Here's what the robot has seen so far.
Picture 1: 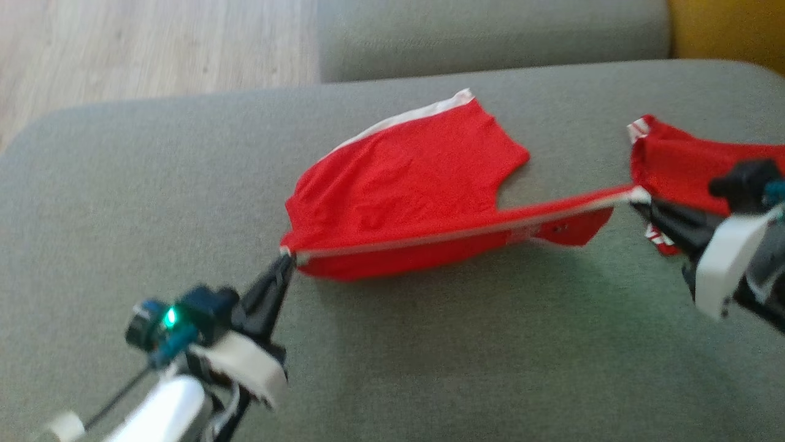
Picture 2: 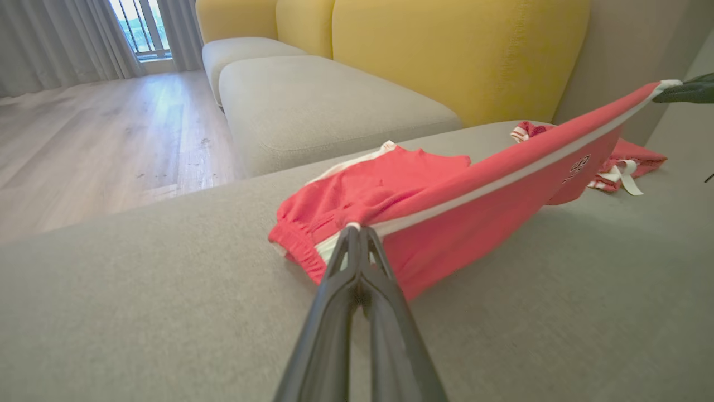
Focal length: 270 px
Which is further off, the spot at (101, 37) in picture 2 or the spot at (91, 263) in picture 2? the spot at (101, 37) in picture 2
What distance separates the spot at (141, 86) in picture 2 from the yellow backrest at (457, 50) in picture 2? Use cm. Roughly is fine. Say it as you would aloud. two hundred eighty-seven centimetres
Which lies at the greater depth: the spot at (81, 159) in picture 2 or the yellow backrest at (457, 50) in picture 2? the spot at (81, 159) in picture 2
